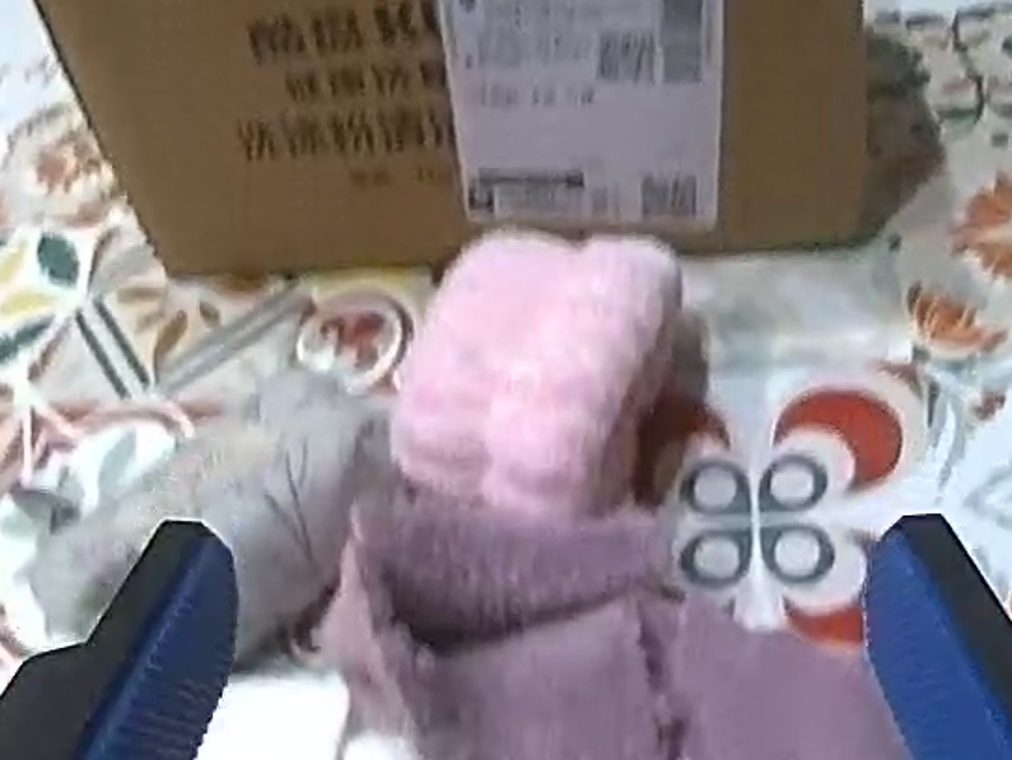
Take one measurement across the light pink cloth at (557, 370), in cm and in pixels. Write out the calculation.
True size ≈ 5.4 cm
Endpoints: (418, 332), (650, 397)
Size in pixels = √((650 - 418)² + (397 - 332)²) = 241 px
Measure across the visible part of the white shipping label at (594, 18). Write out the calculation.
True size ≈ 7.3 cm
Endpoints: (439, 18), (721, 18)
Size in pixels = 721 - 439 = 282 px
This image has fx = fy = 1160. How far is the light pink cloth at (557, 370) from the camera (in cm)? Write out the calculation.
Distance from the camera = focal length × true size / size in pixels = 1160 × 5.4 / 241 = 26.0 cm
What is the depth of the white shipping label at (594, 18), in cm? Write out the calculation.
Distance from the camera = focal length × true size / size in pixels = 1160 × 7.3 / 282 = 30.0 cm
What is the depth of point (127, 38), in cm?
31.1
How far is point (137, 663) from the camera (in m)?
0.091
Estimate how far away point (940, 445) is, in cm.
27.2
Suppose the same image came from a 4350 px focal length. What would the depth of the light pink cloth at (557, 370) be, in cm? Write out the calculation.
Distance from the camera = focal length × true size / size in pixels = 4350 × 5.4 / 241 = 97.5 cm
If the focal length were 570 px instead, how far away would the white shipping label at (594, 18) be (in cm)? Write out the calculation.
Distance from the camera = focal length × true size / size in pixels = 570 × 7.3 / 282 = 14.8 cm
